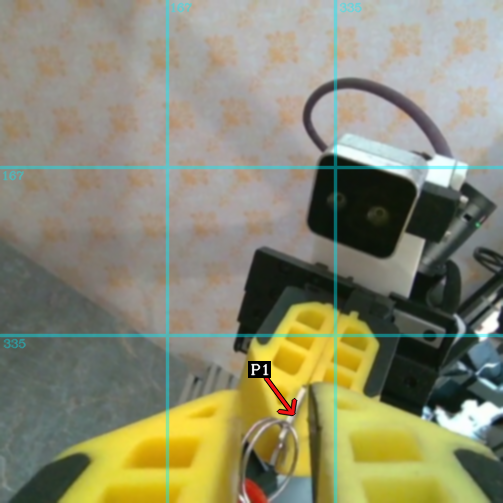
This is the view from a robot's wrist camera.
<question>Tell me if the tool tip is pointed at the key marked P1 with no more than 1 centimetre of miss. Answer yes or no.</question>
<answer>no</answer>
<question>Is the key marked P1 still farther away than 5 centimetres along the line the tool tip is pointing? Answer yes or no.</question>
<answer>no</answer>
